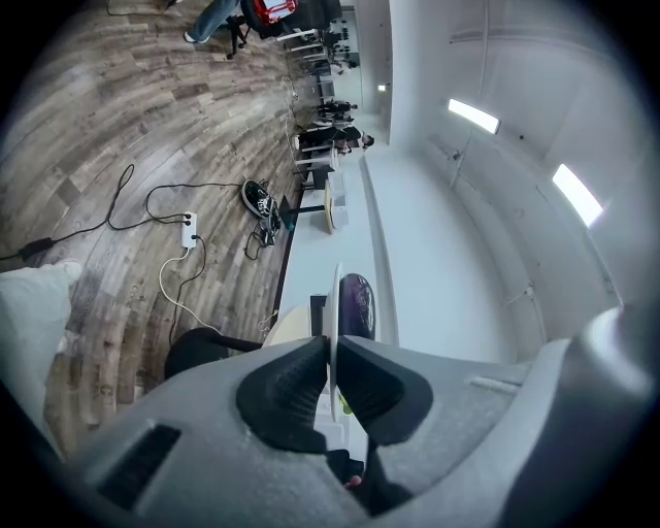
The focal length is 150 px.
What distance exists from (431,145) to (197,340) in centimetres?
523.5

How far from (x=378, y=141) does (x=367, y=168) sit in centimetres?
159.5

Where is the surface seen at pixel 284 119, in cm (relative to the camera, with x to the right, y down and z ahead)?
(-81.8, -252.5, 213.4)

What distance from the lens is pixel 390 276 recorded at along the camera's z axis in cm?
184.7

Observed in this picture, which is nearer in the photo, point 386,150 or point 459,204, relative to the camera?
point 459,204

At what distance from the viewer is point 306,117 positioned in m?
3.294

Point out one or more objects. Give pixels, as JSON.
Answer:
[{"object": "eggplant", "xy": [358, 302]}, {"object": "plate", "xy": [335, 322]}]

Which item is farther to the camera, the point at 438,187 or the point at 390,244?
the point at 438,187

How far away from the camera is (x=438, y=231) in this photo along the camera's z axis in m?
2.036

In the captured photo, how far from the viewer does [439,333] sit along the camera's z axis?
1.371 m

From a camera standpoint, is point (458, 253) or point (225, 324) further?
point (458, 253)

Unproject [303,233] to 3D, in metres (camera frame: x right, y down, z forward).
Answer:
(-0.440, -0.456, 2.538)

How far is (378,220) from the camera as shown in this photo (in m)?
2.385

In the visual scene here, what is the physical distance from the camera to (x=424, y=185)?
2633 mm

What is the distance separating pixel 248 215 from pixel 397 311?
1.898 meters

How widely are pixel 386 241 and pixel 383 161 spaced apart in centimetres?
248.1

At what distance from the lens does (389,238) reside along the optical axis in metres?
2.103

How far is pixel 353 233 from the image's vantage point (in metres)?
2.393
